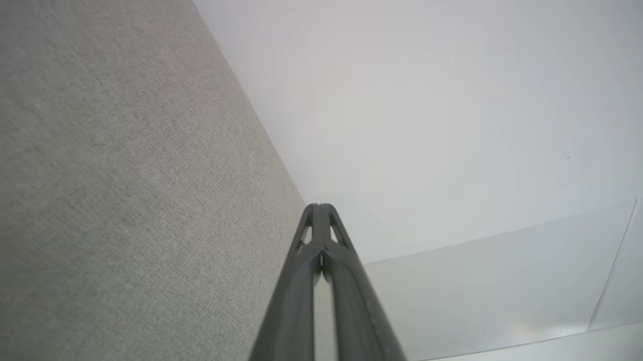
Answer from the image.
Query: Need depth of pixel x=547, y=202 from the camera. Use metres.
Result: 0.579
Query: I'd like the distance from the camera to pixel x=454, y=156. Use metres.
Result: 0.558
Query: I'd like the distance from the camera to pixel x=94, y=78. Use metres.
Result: 0.155
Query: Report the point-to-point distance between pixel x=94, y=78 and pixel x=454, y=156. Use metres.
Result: 0.614
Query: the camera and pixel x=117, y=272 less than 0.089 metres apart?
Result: no
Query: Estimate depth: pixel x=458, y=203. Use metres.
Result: 0.635
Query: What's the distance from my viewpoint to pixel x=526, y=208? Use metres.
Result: 0.601
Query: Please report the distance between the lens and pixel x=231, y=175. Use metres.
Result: 0.257
